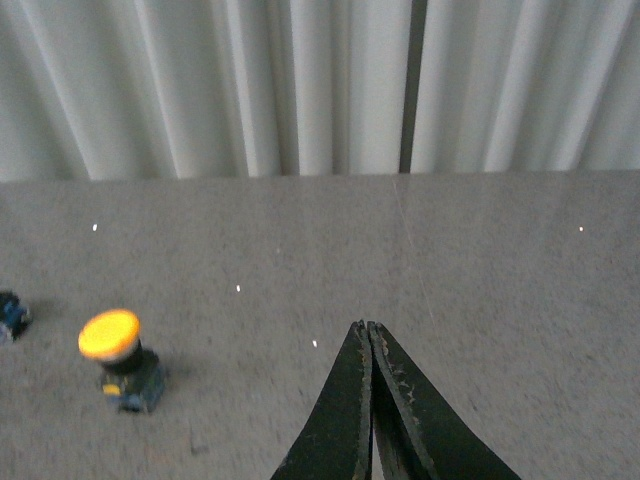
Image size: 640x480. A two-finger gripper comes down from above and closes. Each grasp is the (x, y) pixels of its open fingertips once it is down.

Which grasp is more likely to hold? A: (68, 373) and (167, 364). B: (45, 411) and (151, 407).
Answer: A

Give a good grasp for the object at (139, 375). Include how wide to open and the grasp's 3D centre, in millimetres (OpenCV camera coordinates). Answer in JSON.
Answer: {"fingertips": [[77, 383], [163, 341]], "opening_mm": 61, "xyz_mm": [-142, 84, 284]}

